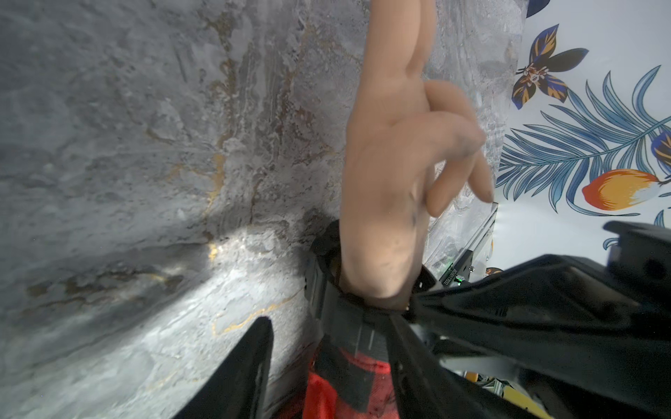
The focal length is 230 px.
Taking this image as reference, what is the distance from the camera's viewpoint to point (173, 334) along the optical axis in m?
0.10

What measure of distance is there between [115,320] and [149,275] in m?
0.02

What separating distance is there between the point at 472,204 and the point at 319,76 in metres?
0.39

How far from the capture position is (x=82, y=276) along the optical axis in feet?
0.25

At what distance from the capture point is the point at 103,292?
0.08m

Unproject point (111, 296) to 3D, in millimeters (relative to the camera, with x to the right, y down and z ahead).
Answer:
(-78, 33, 84)

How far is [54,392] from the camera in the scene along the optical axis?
7.8cm

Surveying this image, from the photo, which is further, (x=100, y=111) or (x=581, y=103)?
(x=581, y=103)

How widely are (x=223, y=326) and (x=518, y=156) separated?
0.63 meters

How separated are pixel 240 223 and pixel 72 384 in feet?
0.24

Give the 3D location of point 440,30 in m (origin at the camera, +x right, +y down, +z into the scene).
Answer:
(0.098, -0.140, 0.208)

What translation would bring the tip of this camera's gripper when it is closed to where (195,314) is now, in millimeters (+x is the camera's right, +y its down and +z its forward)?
(-61, -2, 11)

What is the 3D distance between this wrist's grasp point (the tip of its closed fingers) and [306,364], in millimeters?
101

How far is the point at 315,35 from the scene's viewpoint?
0.391 feet

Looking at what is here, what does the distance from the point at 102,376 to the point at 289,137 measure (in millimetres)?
117

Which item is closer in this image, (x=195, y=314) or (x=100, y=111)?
(x=100, y=111)

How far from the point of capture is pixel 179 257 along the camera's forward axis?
9.7cm

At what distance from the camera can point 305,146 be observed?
13.0cm

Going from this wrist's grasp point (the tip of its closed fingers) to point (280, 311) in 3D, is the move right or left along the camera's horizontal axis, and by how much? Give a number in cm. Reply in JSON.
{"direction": "left", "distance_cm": 3.0}

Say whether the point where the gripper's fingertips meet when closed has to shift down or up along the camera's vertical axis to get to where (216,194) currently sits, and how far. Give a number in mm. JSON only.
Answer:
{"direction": "up", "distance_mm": 52}

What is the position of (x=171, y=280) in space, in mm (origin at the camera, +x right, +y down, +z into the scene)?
(-65, 32, 96)

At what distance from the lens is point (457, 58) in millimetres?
243

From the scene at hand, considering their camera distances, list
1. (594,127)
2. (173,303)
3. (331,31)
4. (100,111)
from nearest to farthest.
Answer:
(100,111) < (173,303) < (331,31) < (594,127)

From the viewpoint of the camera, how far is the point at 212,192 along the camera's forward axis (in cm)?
10.1

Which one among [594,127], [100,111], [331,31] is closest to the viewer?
[100,111]

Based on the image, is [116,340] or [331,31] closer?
[116,340]

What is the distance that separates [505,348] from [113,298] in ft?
0.54
